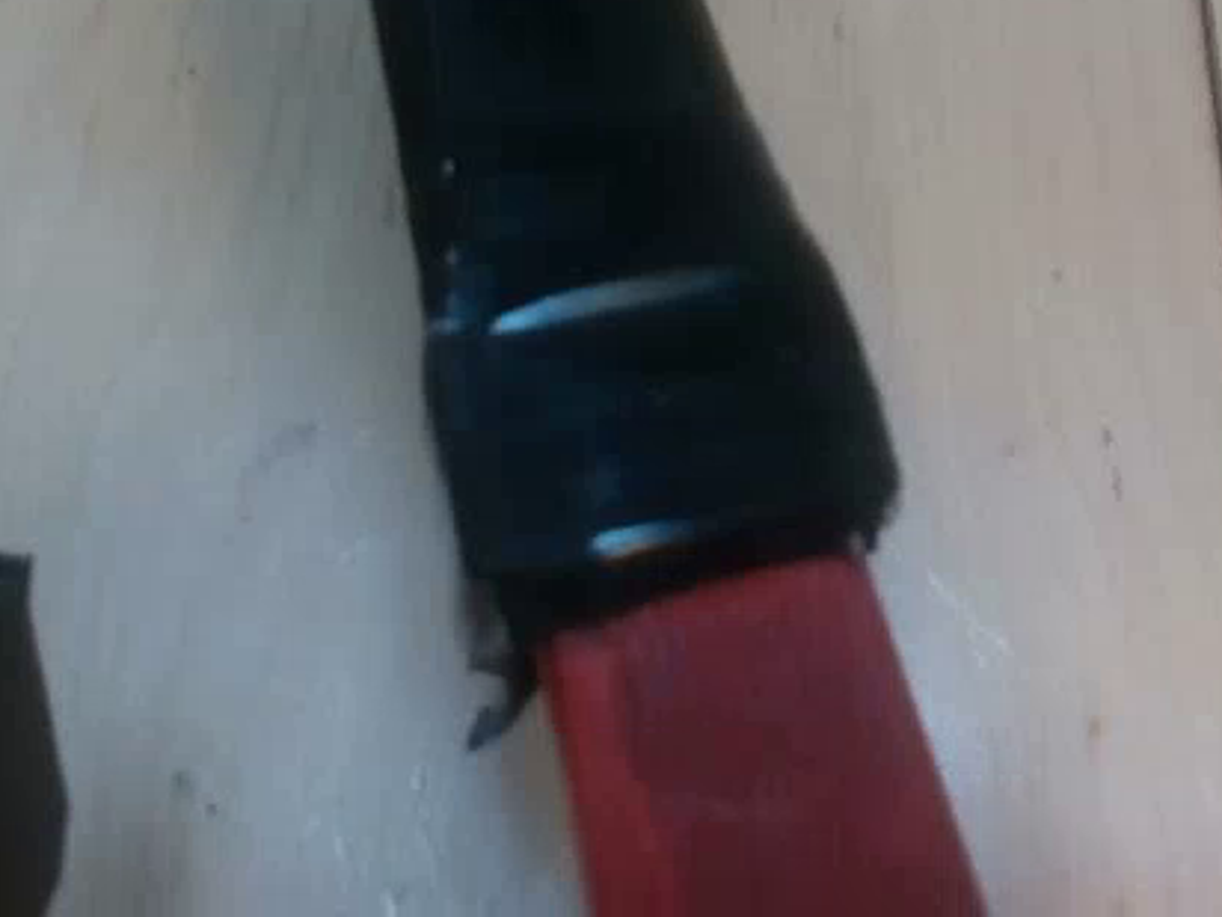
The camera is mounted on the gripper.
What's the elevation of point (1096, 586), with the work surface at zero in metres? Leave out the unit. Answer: 0.000
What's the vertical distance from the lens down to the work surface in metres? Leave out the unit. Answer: 0.212
